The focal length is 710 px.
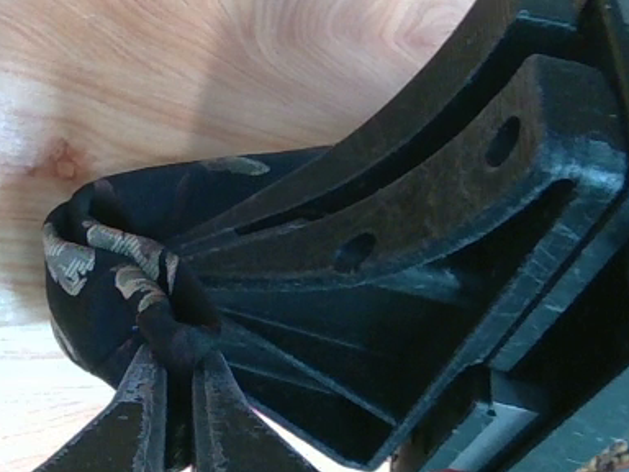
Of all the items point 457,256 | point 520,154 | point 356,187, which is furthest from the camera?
point 356,187

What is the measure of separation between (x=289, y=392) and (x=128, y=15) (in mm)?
99

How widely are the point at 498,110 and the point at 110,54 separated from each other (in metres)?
0.100

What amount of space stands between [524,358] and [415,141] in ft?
0.143

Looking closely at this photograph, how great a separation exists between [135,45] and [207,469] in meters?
0.123

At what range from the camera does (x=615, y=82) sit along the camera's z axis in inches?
4.35

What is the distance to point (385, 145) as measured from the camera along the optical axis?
5.54 inches

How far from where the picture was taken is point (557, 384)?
0.131 m

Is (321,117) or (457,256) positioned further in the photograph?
(321,117)

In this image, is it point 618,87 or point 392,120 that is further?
point 392,120

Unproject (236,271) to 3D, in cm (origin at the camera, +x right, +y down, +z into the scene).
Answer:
(-1.6, 0.7, 14.6)

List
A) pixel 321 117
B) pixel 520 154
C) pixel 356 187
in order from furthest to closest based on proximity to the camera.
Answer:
pixel 321 117 > pixel 356 187 > pixel 520 154

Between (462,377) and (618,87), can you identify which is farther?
(462,377)

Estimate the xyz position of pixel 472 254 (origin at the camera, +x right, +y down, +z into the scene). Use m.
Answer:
(0.026, 0.003, 0.125)

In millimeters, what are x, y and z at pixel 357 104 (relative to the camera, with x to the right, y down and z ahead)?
(12, -41, 231)

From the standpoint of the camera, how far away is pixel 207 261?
153 mm

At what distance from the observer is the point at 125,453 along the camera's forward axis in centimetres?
8.5

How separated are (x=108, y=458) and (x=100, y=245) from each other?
7.5 centimetres

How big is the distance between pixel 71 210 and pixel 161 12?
0.182 feet

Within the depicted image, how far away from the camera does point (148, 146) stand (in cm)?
18.5

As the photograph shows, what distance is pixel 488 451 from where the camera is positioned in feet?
0.469

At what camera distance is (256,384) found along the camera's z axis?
171 mm

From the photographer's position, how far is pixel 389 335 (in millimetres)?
153
